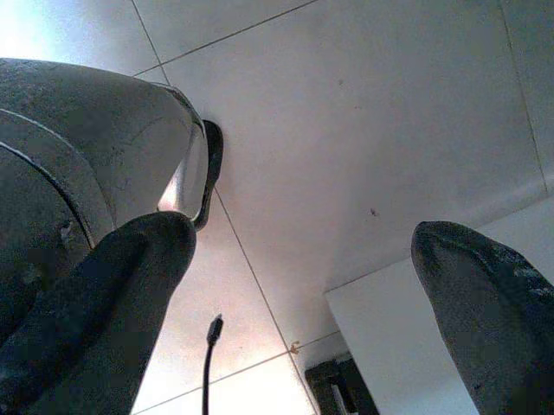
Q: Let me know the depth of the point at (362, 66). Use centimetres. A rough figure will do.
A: 58 centimetres, roughly.
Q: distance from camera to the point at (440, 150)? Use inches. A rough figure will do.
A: It's 25 inches away.
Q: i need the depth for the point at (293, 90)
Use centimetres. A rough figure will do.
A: The depth is 58 centimetres.
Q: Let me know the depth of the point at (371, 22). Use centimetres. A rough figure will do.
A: Its depth is about 57 centimetres.
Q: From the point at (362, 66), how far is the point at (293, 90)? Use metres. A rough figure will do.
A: About 0.12 metres, straight-line.
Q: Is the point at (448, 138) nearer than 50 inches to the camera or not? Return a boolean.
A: True
